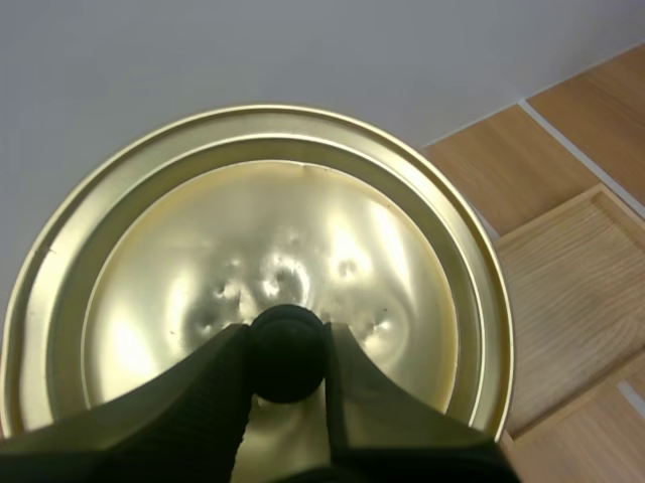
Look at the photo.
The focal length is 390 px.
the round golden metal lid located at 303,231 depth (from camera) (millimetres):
151
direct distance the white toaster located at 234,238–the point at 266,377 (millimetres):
Not found.
